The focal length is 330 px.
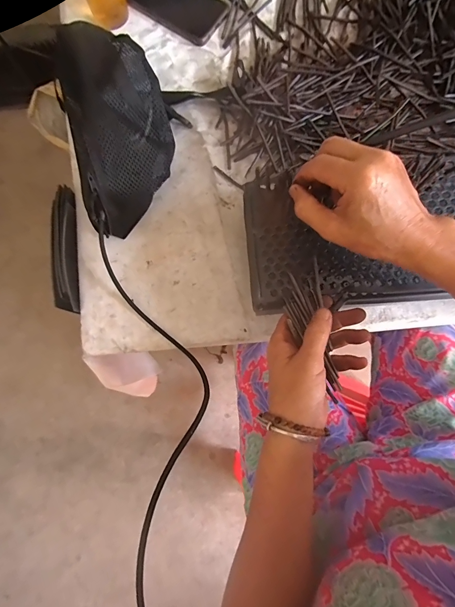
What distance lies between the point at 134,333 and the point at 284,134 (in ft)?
1.06

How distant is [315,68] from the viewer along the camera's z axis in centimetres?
45.4

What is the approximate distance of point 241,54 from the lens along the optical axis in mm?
476

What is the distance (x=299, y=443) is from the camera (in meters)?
0.27

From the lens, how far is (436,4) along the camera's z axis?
1.446ft

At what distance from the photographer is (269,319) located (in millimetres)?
412

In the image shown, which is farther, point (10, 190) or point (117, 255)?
point (10, 190)

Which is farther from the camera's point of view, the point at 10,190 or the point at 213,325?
the point at 10,190

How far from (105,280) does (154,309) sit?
73 mm

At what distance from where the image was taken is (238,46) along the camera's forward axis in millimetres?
477

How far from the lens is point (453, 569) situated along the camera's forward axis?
0.21 m

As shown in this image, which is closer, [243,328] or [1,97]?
[243,328]

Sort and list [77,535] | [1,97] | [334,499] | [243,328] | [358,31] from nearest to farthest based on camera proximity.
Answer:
[334,499], [243,328], [358,31], [77,535], [1,97]

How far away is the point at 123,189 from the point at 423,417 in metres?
0.47

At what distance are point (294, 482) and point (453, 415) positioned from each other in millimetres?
273

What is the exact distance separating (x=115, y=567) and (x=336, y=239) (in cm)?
110.0

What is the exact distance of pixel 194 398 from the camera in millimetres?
960

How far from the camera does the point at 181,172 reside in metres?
0.45

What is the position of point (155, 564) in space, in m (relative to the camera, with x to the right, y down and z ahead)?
(-0.201, 0.732, 0.916)

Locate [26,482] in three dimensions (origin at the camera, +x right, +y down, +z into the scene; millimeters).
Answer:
(-610, 544, 992)

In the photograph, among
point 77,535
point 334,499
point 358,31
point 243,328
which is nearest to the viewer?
point 334,499

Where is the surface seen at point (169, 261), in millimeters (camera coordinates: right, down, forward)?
(-76, -55, 429)

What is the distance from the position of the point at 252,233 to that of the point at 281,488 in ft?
0.81
